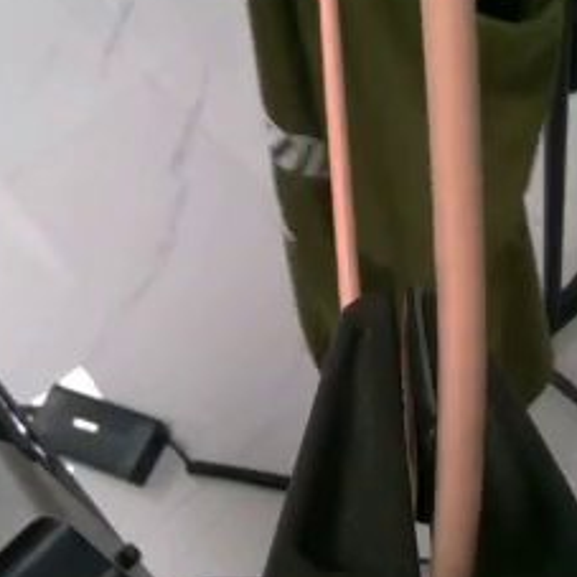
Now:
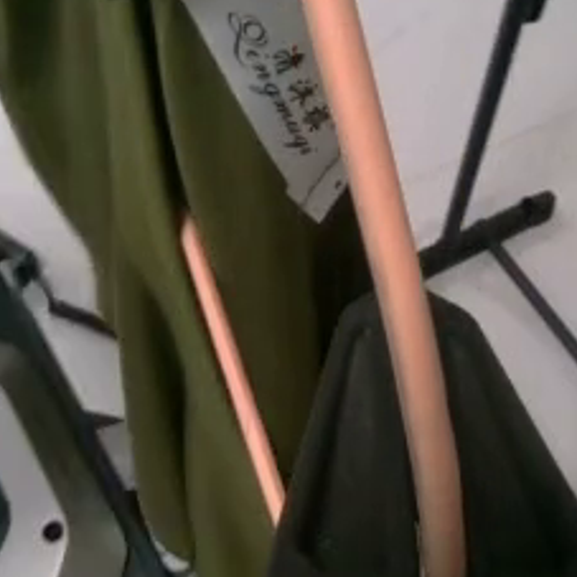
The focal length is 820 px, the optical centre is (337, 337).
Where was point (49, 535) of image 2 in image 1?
out of view
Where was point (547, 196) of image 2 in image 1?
out of view
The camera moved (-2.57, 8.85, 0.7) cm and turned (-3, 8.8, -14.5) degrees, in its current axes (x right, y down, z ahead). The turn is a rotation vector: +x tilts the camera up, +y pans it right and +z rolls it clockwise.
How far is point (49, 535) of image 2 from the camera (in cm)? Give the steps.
In image 1: out of view, so can't triangulate
Estimated depth ~ 28.6 cm
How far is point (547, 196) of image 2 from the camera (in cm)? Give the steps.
In image 1: out of view, so can't triangulate
Estimated depth ~ 126.6 cm
